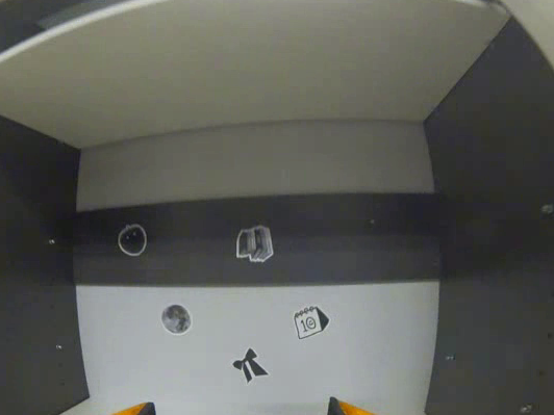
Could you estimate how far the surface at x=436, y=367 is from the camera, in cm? 33.0 centimeters
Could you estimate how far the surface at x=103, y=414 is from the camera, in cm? 31.9 centimeters
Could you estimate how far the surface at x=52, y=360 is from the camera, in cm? 30.8 centimeters
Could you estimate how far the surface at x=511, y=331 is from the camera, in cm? 19.9 centimeters
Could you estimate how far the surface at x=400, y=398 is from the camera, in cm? 33.7 centimeters
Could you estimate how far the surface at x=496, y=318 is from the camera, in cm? 22.7 centimeters
